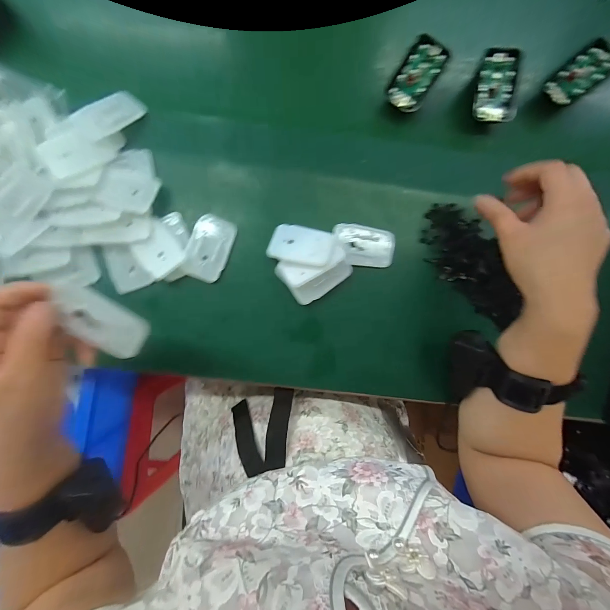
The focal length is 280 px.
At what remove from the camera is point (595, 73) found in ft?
1.02

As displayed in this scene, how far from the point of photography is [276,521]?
0.702ft

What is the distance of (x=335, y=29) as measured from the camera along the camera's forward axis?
1.969 feet

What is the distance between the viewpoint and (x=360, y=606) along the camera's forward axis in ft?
0.47

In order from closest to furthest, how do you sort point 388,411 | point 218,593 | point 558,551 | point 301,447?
1. point 218,593
2. point 558,551
3. point 301,447
4. point 388,411

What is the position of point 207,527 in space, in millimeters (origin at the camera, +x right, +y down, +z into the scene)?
(-74, 170, 215)

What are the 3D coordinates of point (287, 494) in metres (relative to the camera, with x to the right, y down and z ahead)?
(-0.015, 0.157, 0.234)

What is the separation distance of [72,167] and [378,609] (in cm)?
43.8

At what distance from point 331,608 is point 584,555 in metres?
0.17

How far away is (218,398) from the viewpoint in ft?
1.44

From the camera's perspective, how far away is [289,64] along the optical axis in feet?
2.08

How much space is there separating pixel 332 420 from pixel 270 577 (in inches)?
7.68

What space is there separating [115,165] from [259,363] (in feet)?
0.88

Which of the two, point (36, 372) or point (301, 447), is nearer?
point (36, 372)

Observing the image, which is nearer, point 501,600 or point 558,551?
point 501,600

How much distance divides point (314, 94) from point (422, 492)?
790mm

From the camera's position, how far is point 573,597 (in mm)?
153

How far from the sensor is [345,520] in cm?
21.6

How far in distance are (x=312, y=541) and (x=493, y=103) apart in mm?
457

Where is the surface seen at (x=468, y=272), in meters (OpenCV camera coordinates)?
(0.189, -0.038, 0.326)

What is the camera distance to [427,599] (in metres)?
0.16

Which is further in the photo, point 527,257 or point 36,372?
point 527,257

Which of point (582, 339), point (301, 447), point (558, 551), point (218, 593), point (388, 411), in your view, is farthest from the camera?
point (388, 411)
